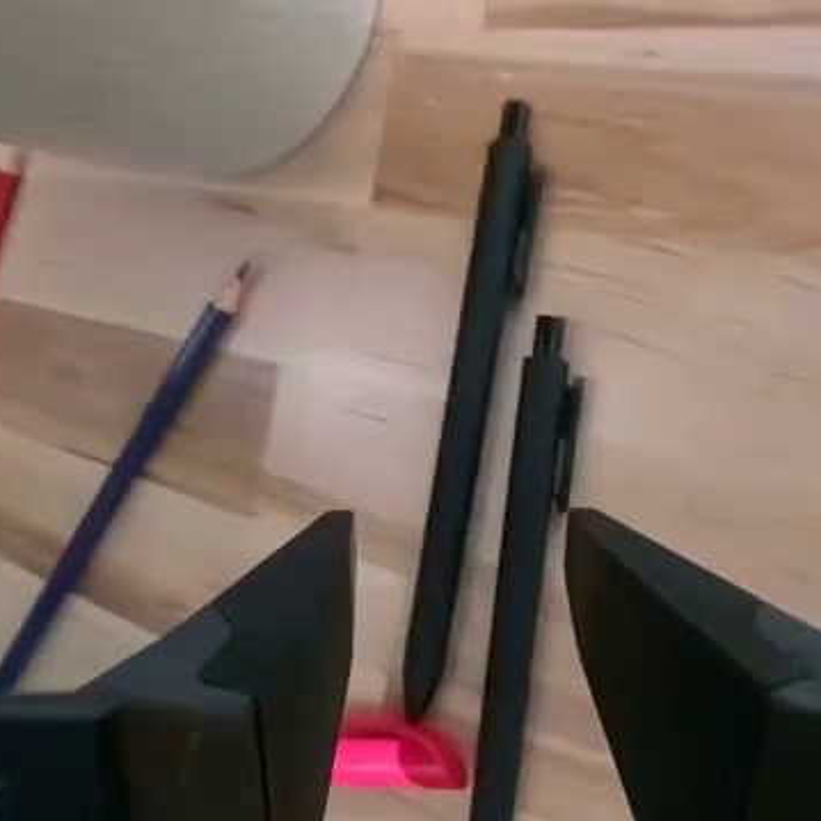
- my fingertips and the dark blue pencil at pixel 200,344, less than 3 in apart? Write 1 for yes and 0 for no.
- 0
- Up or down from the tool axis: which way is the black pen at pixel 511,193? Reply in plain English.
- In the end effector's frame, the vertical direction toward the black pen at pixel 511,193 is up.
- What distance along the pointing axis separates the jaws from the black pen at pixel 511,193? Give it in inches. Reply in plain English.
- Counting only the direction the gripper points, the black pen at pixel 511,193 is ahead of the jaw tips by 3.0 in.
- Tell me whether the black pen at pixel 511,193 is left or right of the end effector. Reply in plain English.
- Aligning the TCP with the black pen at pixel 511,193 requires a shift to the right.
